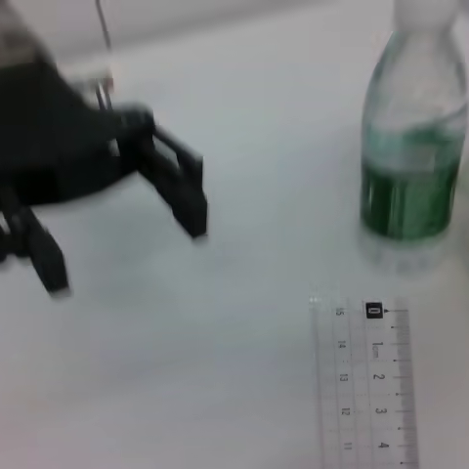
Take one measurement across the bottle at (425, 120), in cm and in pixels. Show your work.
True size: about 5.6 cm
Edge pixels: (363, 116), (466, 123)
Size in pixels = sqrt((466 - 363)^2 + (123 - 116)^2) = 103 px
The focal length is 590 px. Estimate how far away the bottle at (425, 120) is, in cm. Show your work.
Distance = focal length * true size / size in pixels = 590 * 5.6 / 103 = 32.1 cm
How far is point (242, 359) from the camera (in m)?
0.365
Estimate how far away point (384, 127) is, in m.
0.335
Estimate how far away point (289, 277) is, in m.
0.409
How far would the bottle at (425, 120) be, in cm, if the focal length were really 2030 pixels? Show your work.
Distance = focal length * true size / size in pixels = 2030 * 5.6 / 103 = 110.4 cm
